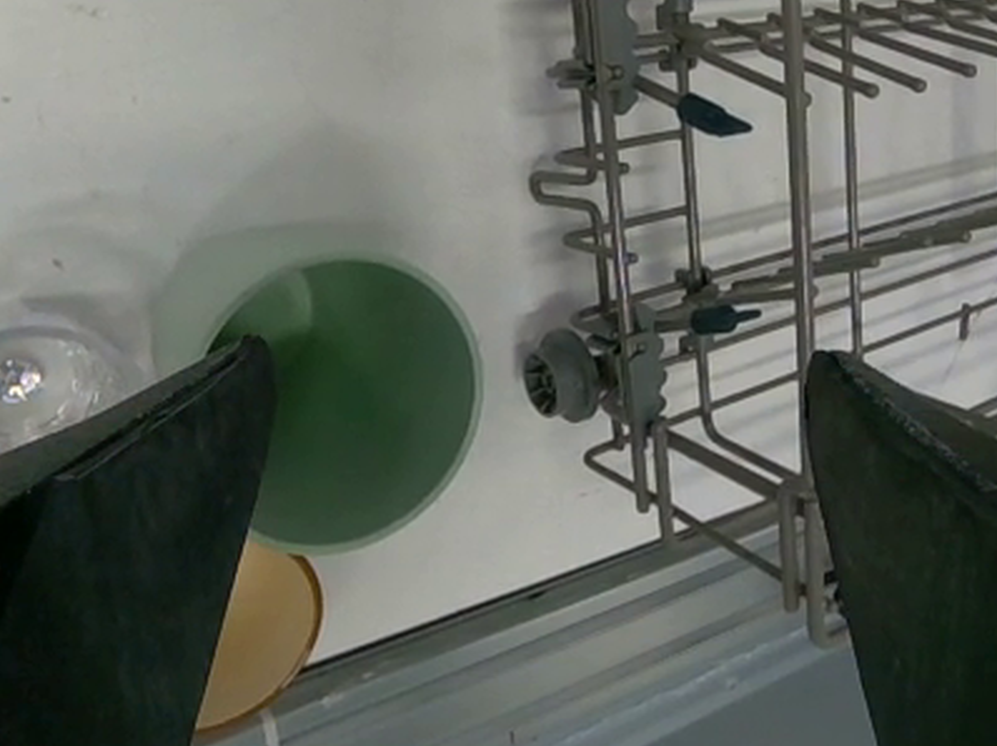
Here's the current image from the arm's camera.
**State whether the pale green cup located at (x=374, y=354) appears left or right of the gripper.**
left

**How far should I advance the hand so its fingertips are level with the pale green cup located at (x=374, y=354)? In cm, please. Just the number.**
8.5

